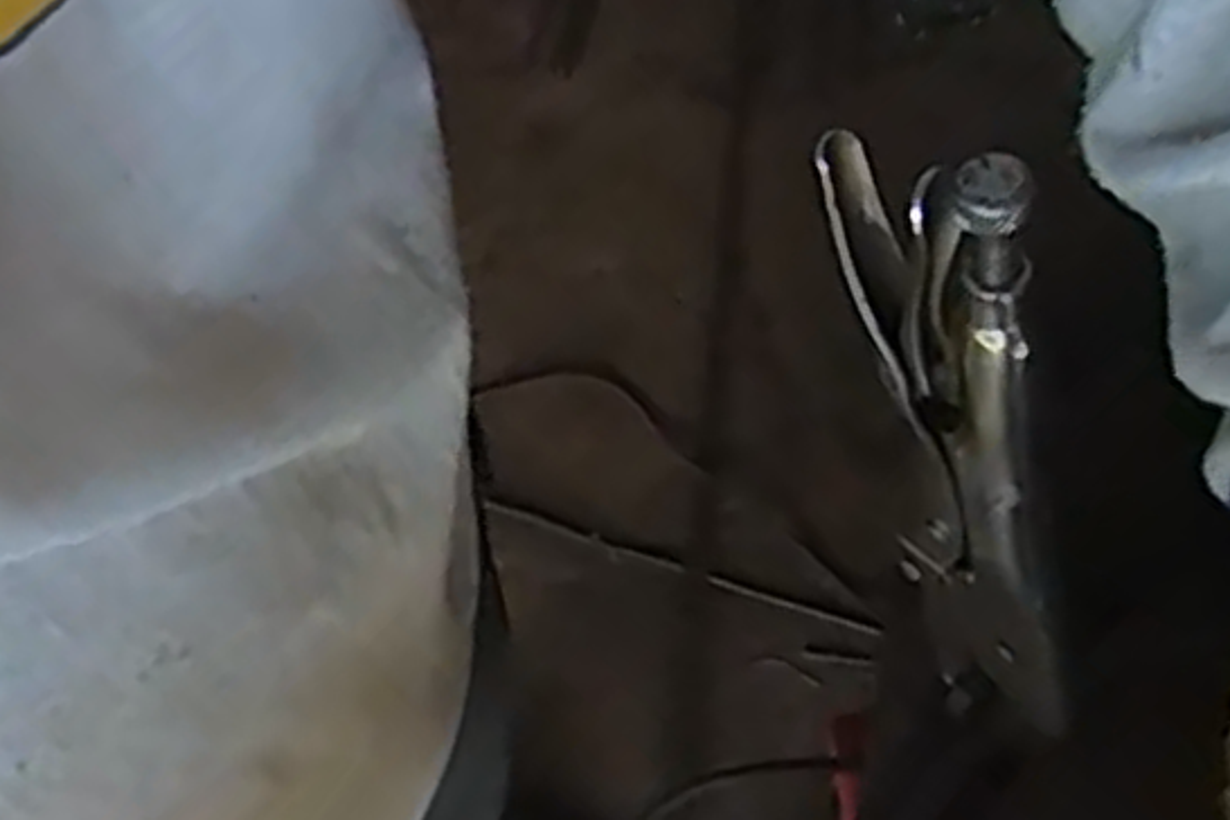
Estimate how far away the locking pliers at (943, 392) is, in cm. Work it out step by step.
Edges: (924, 171), (958, 713)
Physical size parallel to the image plane ≈ 11.0 cm
Apparent size = √((958 − 924)² + (713 − 171)²) = 543 px
Focal length ≈ 1470 px
Depth = focal length × physical size / apparent size = 1470 × 11.0 / 543 = 29.8 cm
